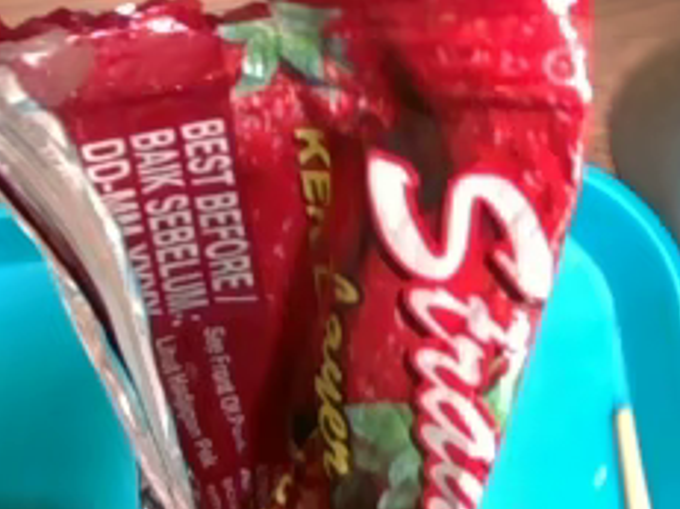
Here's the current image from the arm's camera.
Measured from the camera, is point (25, 245) farther than point (269, 360)?
yes
Camera distance of point (401, 286)? Roughly is fine.
0.07 m
Tell me how far into the scene point (566, 125) sits, measured from the camera. Roughly is fine.
0.07 m
Estimate the distance between the camera and point (204, 313). Roughly is fine.
0.08 m
From the camera, how far is point (516, 130)? Roughly is fine.
0.07 m
how far between point (566, 125) and point (25, 245)
Roughly is fine.
0.19 m
